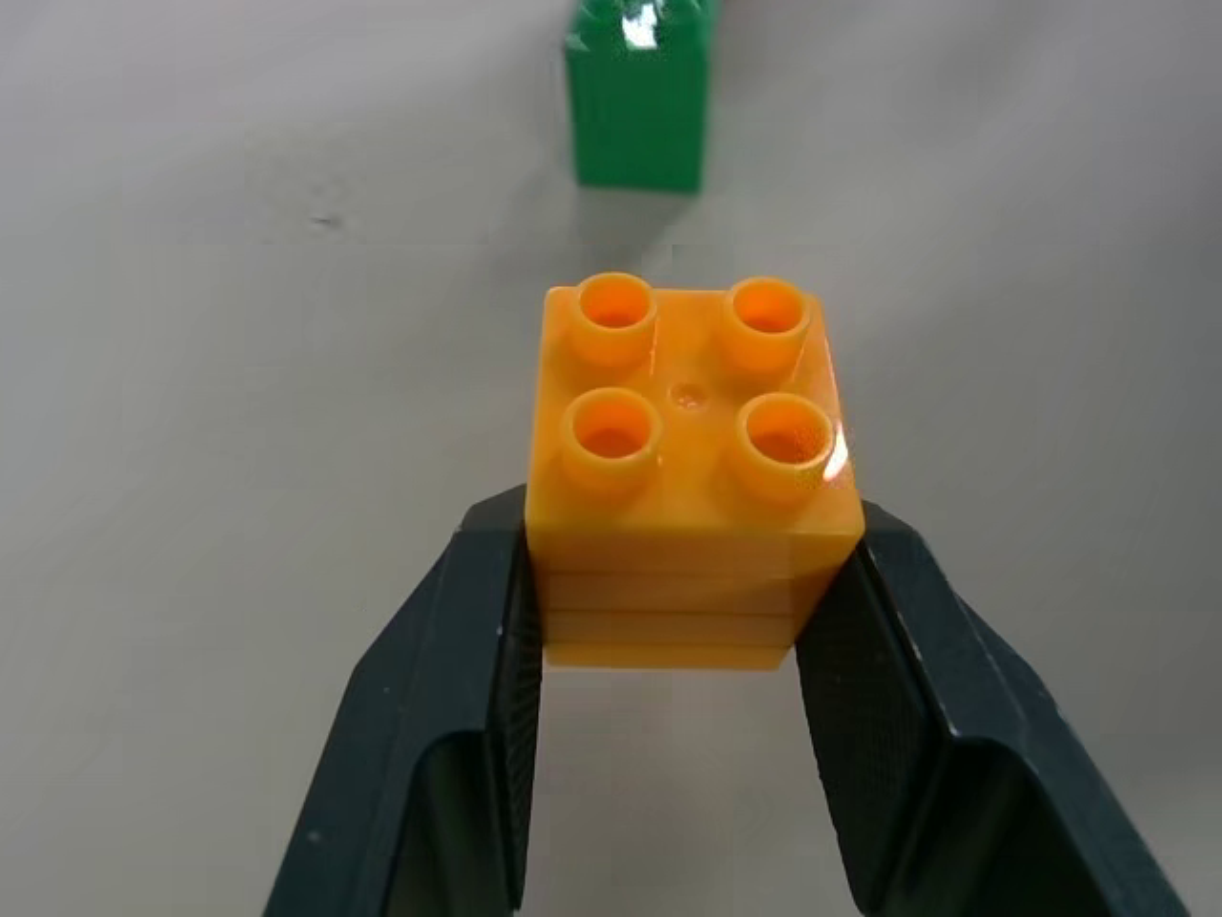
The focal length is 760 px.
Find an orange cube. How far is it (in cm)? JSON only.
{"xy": [694, 505], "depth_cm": 7.3}
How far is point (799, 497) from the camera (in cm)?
7.3
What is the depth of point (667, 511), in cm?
7.3
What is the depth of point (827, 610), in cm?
8.0
